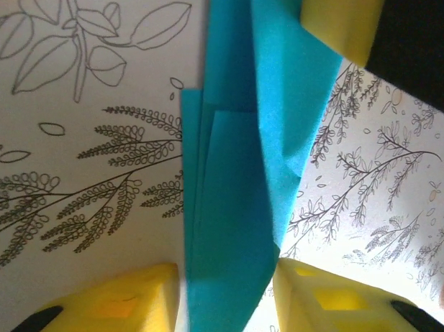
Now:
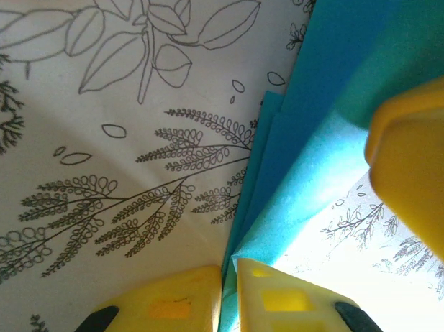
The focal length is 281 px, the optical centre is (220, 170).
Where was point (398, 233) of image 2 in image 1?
[367, 224]
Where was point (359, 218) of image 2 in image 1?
[322, 209]
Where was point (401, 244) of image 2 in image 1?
[371, 234]
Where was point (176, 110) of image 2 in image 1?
[115, 107]
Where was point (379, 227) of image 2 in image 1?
[345, 218]
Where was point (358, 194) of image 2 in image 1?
[318, 185]
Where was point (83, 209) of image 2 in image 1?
[25, 205]
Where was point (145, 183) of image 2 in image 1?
[89, 179]
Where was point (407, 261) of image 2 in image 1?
[381, 251]
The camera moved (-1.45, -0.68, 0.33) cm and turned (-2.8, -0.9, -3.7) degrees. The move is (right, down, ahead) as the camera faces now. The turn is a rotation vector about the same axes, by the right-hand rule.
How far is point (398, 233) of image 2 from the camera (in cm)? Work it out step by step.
Match in image 1: (367, 224)
Lens distortion: small
With the camera's turn undone = (367, 224) rotated by (2.8, 0.9, 3.7) degrees = (368, 220)
Parallax in x = 368 − 398 = -30 px
Pixels from centre = 368 − 220 = 148 px
Depth = (focal length × move right − pixels from centre × move ahead) ÷ parallax = (281 × (-1.45) − 148 × 0.33) ÷ (-30) = (-407.45 − 48.84) ÷ (-30) = -456.29 ÷ (-30) = 15.2 cm
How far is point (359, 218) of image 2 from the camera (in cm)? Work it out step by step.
Match in image 1: (322, 209)
Lens distortion: small
With the camera's turn undone = (322, 209) rotated by (2.8, 0.9, 3.7) degrees = (324, 202)
Parallax in x = 324 − 359 = -35 px
Pixels from centre = 324 − 220 = 104 px
Depth = (focal length × move right − pixels from centre × move ahead) ÷ parallax = (281 × (-1.45) − 104 × 0.33) ÷ (-35) = (-407.45 − 34.32) ÷ (-35) = -441.77 ÷ (-35) = 12.6 cm
